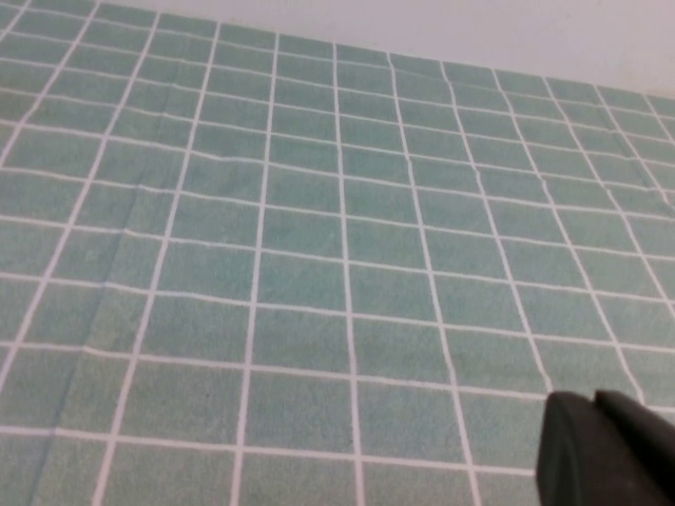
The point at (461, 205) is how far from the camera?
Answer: 39.8 centimeters
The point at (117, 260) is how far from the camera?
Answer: 30.7 centimeters
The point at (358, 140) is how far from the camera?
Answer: 42.8 centimeters
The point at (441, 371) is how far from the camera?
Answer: 29.8 centimeters
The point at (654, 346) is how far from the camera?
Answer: 34.2 centimeters
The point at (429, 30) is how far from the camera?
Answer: 52.5 centimeters
